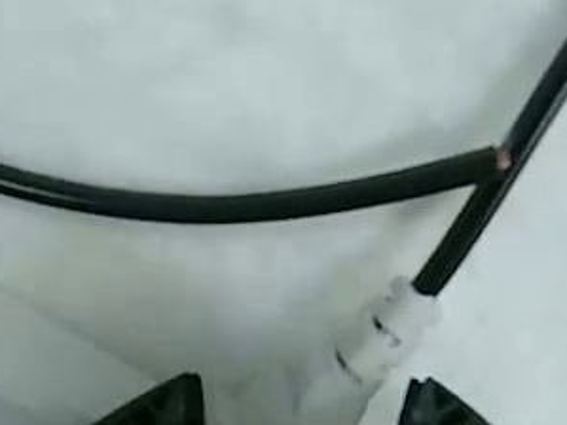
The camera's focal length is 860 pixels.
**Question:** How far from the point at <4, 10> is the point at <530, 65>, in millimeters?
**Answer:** About 70mm.

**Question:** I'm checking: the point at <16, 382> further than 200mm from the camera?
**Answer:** No.

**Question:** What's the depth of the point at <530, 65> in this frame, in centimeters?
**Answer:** About 11.8cm.

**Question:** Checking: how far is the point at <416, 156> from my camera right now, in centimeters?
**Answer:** About 12.3cm.

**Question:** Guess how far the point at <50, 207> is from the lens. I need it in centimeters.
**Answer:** About 12.6cm.

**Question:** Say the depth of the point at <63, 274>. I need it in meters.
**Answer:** About 0.130m.

